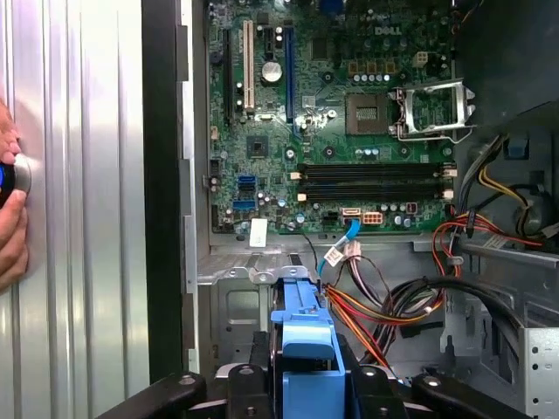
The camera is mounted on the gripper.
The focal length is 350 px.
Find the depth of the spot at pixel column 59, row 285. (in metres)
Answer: Somewhere near 0.365 metres.
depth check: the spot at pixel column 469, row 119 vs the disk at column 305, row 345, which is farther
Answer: The farther one is the spot at pixel column 469, row 119.
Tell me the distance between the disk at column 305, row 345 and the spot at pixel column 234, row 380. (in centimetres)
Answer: Somewhere around 2.8 centimetres.
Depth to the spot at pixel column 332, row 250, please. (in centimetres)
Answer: The spot at pixel column 332, row 250 sits about 29.5 centimetres away.
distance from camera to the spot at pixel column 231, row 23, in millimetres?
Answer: Around 342 millimetres.
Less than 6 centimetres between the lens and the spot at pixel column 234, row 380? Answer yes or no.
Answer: No.
